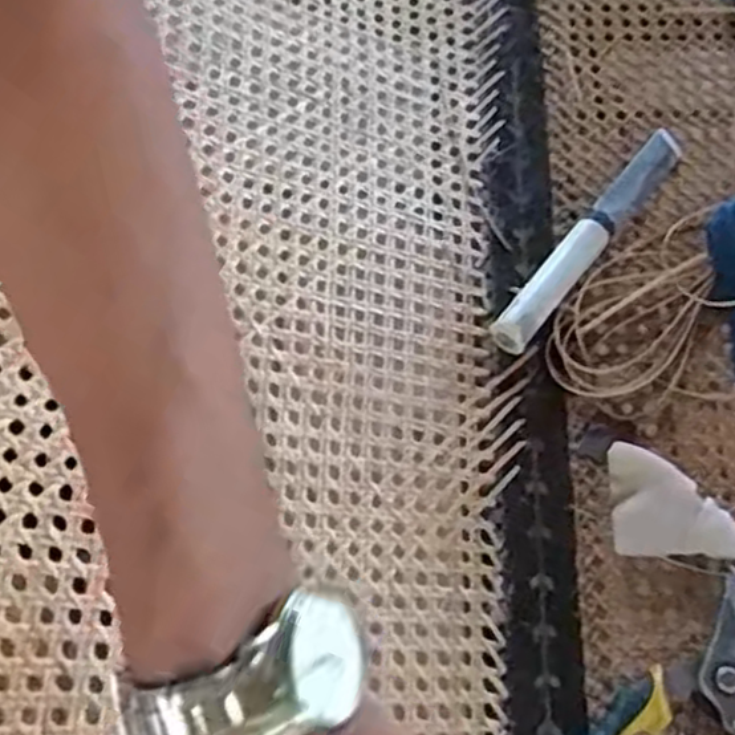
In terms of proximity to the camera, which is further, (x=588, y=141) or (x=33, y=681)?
(x=588, y=141)

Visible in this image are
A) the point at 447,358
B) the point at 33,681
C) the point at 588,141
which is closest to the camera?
the point at 33,681

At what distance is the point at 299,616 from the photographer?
277 millimetres

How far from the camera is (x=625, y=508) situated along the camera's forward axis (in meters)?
0.490

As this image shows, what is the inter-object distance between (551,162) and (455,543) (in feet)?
0.839

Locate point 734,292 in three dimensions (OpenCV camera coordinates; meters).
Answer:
(0.207, -0.042, 0.509)

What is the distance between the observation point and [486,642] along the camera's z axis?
476mm

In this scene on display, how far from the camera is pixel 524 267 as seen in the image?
1.824 ft

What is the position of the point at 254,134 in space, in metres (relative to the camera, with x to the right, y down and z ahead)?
(-0.063, -0.129, 0.507)

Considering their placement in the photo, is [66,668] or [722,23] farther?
[722,23]

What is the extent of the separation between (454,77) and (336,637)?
0.421m

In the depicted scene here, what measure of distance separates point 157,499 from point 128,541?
0.054 ft

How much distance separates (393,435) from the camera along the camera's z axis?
1.600 ft

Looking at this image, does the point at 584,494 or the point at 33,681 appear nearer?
the point at 33,681

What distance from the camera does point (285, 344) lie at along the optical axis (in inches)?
18.58

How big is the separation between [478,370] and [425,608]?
14.0cm

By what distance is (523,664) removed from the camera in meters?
0.476

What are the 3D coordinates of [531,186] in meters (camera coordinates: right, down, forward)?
(0.105, -0.116, 0.579)

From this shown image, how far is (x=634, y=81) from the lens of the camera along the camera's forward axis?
0.610 metres

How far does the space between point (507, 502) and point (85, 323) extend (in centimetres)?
30.1

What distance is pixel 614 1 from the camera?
2.069 feet

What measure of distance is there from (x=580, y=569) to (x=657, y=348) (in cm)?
14.0

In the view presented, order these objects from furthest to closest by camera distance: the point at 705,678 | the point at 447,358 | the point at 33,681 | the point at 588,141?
the point at 588,141 > the point at 447,358 > the point at 705,678 > the point at 33,681
